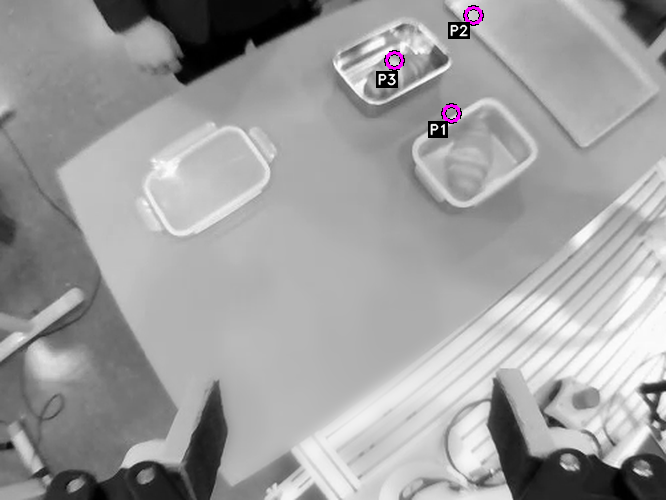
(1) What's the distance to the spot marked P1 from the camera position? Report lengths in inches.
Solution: 32
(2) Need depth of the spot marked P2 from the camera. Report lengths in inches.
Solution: 34
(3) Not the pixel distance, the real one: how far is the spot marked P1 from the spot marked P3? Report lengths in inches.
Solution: 5
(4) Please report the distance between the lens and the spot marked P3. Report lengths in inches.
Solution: 30
